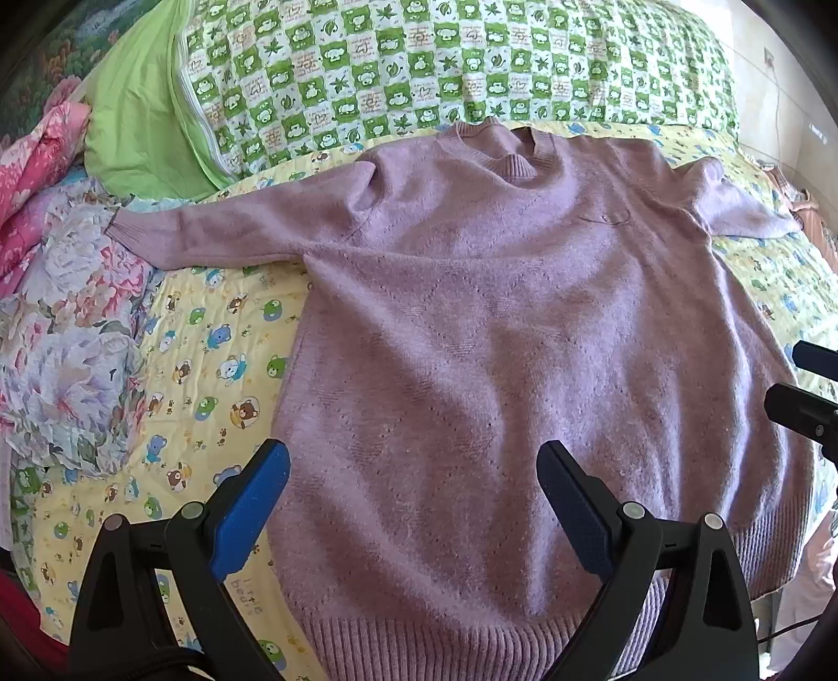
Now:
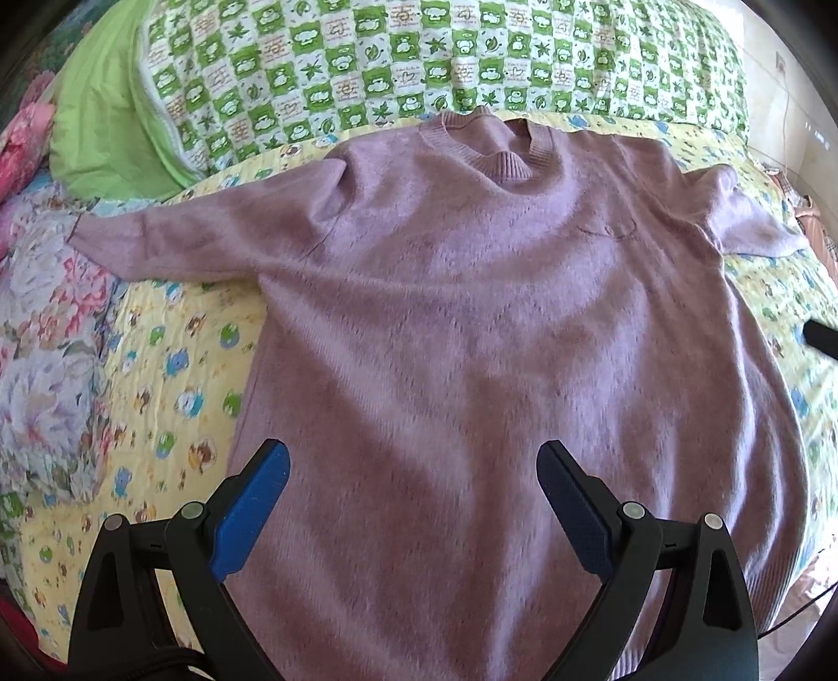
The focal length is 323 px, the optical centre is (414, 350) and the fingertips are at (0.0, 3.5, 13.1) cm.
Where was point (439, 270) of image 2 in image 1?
[462, 251]
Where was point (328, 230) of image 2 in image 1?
[364, 219]
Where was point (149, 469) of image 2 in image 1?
[186, 433]
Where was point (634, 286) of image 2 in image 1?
[630, 261]
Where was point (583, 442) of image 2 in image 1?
[593, 381]
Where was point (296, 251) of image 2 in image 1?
[336, 235]
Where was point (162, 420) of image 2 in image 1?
[203, 387]
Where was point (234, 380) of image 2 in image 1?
[278, 347]
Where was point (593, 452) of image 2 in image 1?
[603, 390]
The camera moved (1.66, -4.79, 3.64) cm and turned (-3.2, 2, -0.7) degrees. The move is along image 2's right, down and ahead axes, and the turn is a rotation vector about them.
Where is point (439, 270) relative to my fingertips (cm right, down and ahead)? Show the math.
In image 1: (462, 251)
Lens distortion: too large to triangulate
Estimated depth ≈ 25.5 cm
Right of the camera ≈ 2.1 cm
Down from the camera ≈ -6.5 cm
Offset = (right, down, depth) - fingertips = (2.1, -6.5, 25.5) - (0.0, 3.5, 13.1) = (2.1, -10.0, 12.4) cm
Between the fingers? no
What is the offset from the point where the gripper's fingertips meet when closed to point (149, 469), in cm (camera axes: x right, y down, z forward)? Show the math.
In image 1: (186, 433)
Lens distortion: too large to triangulate
Estimated depth ≈ 19.2 cm
Right of the camera ≈ -22.8 cm
Down from the camera ≈ 10.2 cm
Offset = (right, down, depth) - fingertips = (-22.8, 10.2, 19.2) - (0.0, 3.5, 13.1) = (-22.8, 6.7, 6.1) cm
Between the fingers? no
